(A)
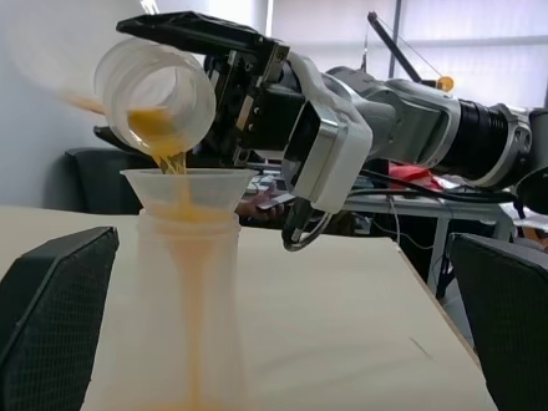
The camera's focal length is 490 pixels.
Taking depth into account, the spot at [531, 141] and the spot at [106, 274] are three hundred fifty-three millimetres apart.
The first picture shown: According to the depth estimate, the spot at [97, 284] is eighty-six millimetres from the camera.
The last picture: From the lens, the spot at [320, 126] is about two hundred twenty-two millimetres away.
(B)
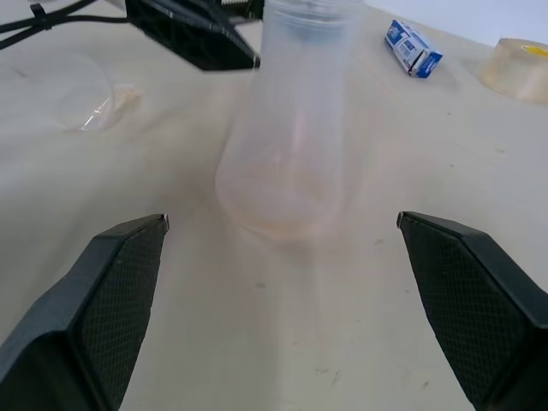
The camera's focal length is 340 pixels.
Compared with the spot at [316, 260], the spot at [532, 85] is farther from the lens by two hundred thirty-six millimetres.
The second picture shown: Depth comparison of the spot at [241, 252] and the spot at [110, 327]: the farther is the spot at [241, 252].
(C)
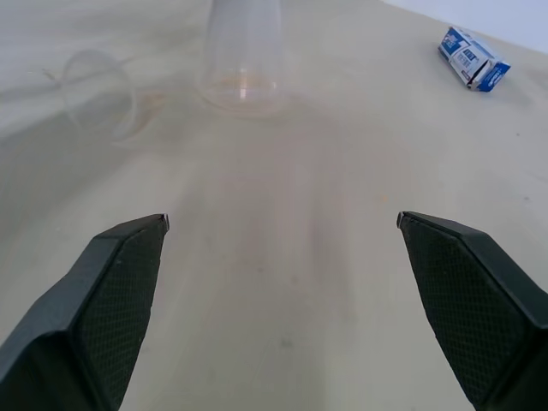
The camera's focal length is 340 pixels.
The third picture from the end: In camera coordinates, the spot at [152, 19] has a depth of two hundred twelve millimetres.
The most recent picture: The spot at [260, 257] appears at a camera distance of one hundred ninety millimetres.
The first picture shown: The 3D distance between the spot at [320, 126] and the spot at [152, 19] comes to eighty-seven millimetres.
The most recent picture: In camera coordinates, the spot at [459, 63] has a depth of four hundred forty-seven millimetres.
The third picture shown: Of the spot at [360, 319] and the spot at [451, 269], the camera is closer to the spot at [451, 269].
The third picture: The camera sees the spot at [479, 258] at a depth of sixty-eight millimetres.
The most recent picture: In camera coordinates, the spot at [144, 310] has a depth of eighty millimetres.
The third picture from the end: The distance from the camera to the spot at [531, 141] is three hundred sixty-three millimetres.
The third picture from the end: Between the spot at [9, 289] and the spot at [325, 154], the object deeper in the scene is the spot at [325, 154].
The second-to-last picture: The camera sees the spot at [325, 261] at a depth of two hundred ten millimetres.
